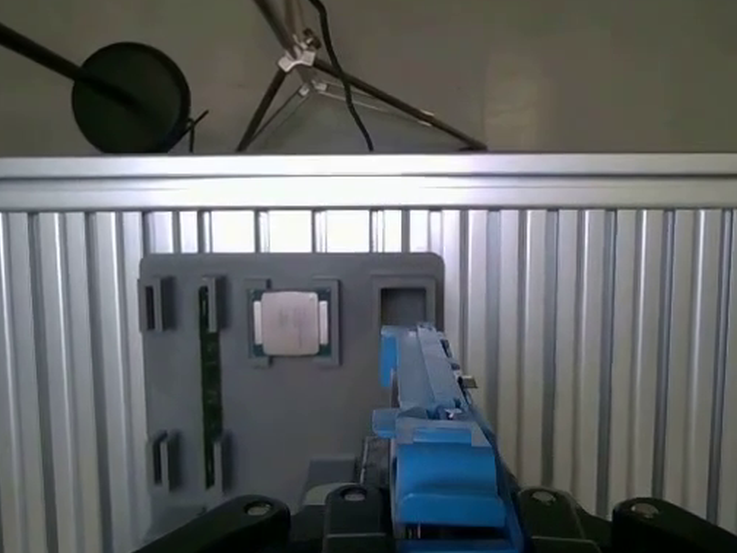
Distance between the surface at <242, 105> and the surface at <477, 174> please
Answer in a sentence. The surface at <242, 105> and the surface at <477, 174> are 87.9 centimeters apart.
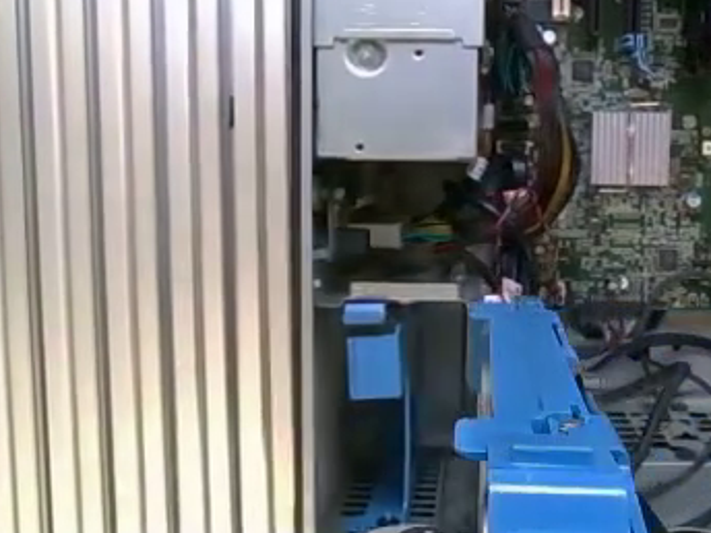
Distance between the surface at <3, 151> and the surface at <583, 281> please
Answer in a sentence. The surface at <3, 151> and the surface at <583, 281> are 36.9 centimeters apart.
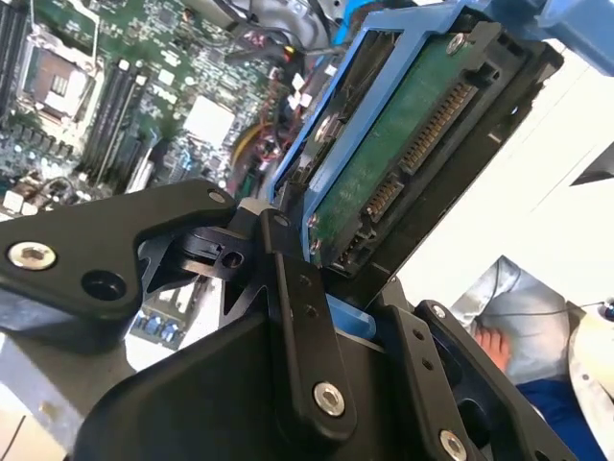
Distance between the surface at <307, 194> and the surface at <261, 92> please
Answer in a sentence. The surface at <307, 194> and the surface at <261, 92> are 33.4 centimeters apart.
